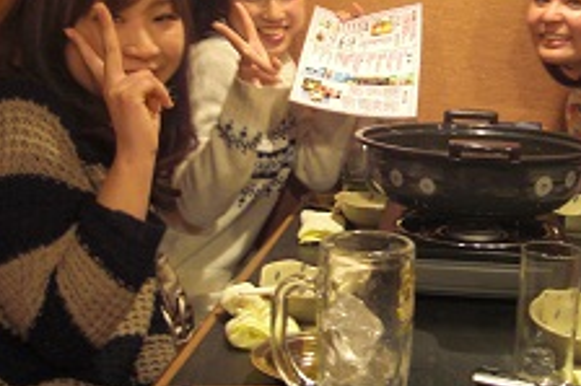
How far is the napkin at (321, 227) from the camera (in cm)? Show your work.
Opposite edges: (298, 227), (344, 227)
Real span: about 7.5 cm
Span in the image = 344 - 298 = 46 px
Focal length: about 920 px
Distance from the camera = focal length * real span / span in the image = 920 * 7.5 / 46 = 150.0 cm
